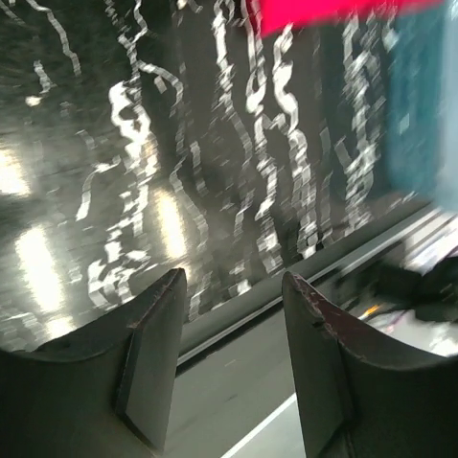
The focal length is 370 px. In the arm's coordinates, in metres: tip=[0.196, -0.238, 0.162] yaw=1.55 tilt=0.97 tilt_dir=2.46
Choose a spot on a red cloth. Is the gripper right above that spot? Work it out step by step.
Red cloth: pixel (274, 16)
Spot straight below the gripper: (89, 230)
Offset right in the image: about 0.156 m
Offset up in the image: about 0.174 m
Image right, in the arm's axes = (cos(yaw), sin(yaw)) = (cos(1.55), sin(1.55)) = (0.021, 1.000)
Image up, in the arm's axes = (-sin(yaw), cos(yaw)) = (-1.000, 0.021)
Move = offset right * image right + offset up * image up = 0.156 * (0.021, 1.000) + 0.174 * (-1.000, 0.021) = (-0.171, 0.160) m
New position = tip + move = (0.196, -0.238) + (-0.171, 0.160) = (0.025, -0.078) m
Distance to move = sqrt((-0.171)^2 + 0.160^2) = 0.234 m
Lined up (within 0.02 m)? 0.234 >= 0.02, so no
